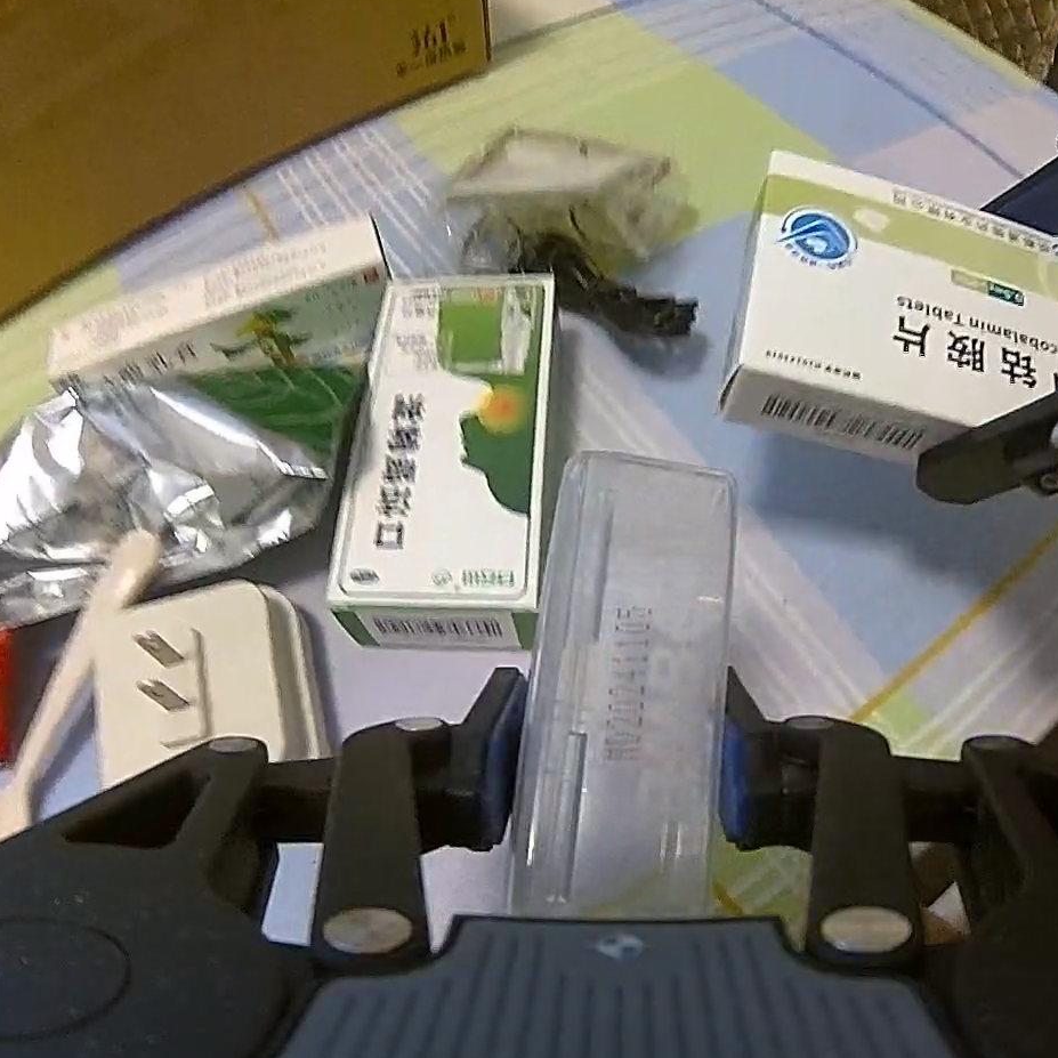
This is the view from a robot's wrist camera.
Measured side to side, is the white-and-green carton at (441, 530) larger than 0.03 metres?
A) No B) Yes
B
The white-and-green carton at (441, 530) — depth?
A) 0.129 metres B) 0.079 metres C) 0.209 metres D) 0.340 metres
C
